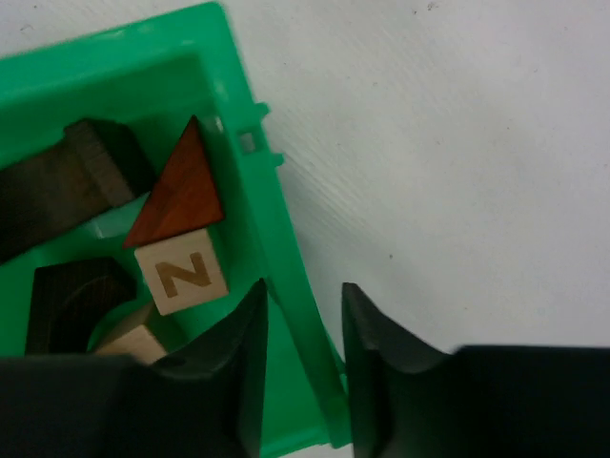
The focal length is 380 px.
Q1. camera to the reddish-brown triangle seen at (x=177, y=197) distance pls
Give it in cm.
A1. 14.3

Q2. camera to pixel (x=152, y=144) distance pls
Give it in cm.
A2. 15.6

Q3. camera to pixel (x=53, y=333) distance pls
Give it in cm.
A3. 14.3

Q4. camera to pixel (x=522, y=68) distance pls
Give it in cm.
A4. 18.3

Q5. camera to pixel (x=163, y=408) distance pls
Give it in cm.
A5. 4.3

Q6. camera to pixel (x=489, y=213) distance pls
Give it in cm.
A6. 20.1

